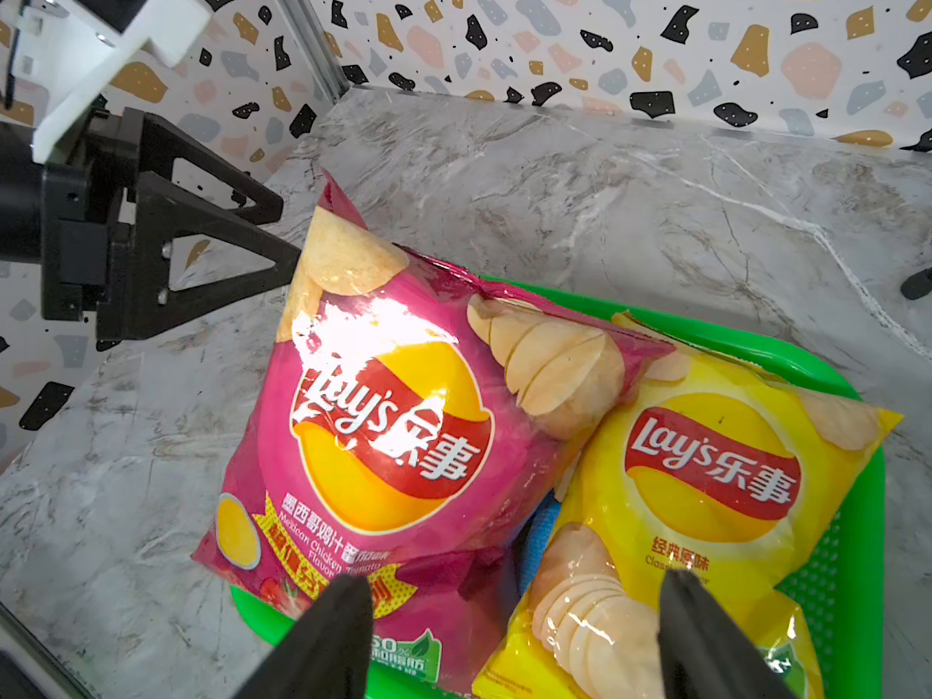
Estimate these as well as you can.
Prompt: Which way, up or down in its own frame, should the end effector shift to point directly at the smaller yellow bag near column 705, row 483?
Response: down

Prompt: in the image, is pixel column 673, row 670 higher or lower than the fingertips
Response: lower

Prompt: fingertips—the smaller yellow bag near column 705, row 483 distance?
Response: 18 cm

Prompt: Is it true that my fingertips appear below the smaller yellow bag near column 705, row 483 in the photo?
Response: yes

